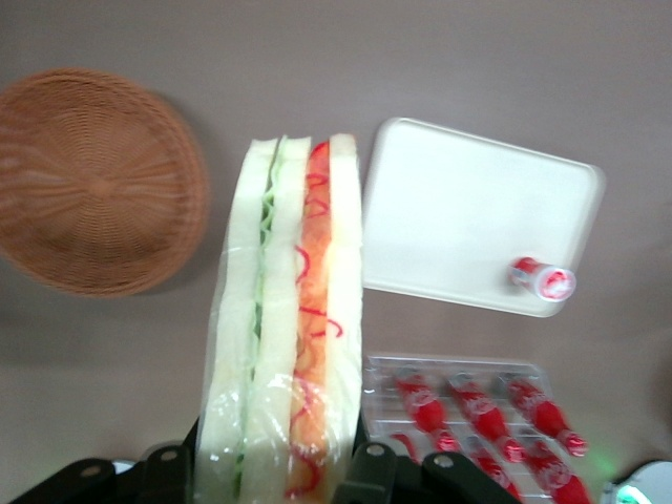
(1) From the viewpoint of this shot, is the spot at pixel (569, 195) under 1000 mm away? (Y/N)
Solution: Y
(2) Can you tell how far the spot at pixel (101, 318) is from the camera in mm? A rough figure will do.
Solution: 616 mm
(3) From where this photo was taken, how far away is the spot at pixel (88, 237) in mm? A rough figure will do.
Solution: 574 mm
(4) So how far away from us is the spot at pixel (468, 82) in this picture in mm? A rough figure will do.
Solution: 606 mm
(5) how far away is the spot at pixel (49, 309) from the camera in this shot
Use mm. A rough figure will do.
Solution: 603 mm
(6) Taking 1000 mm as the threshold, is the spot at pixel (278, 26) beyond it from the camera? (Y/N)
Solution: N
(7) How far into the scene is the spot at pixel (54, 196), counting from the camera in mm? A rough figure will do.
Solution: 558 mm
